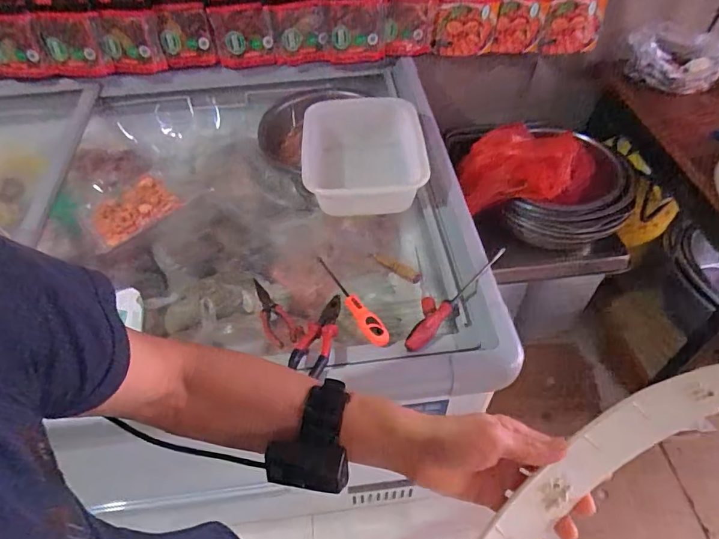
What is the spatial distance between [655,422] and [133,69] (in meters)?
1.31

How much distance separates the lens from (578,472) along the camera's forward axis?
39.7 cm

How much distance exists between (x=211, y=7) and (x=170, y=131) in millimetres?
355

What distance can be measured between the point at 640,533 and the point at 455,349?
3.066ft

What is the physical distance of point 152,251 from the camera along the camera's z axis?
3.577 ft

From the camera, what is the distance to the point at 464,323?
779 millimetres

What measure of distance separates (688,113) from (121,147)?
151.9cm

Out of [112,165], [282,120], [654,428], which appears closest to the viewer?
[654,428]

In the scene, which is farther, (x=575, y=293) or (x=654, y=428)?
(x=575, y=293)

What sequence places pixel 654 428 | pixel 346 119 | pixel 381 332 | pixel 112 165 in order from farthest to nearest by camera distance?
pixel 112 165, pixel 346 119, pixel 381 332, pixel 654 428

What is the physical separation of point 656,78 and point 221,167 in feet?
3.76

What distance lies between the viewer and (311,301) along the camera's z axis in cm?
102.8

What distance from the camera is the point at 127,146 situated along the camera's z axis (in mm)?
1322

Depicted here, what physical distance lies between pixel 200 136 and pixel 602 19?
3.664 ft

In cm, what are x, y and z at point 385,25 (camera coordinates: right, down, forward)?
(6.6, -60.6, 118.3)

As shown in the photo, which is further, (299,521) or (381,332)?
(299,521)

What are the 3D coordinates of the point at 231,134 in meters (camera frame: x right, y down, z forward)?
(-0.358, -0.378, 1.335)

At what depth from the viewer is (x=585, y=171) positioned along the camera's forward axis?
116.0cm

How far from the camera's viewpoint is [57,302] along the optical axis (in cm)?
28.3

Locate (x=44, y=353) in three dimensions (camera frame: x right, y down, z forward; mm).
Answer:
(-178, 47, 270)

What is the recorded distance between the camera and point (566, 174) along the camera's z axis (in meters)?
1.10

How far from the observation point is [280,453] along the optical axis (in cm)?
41.5
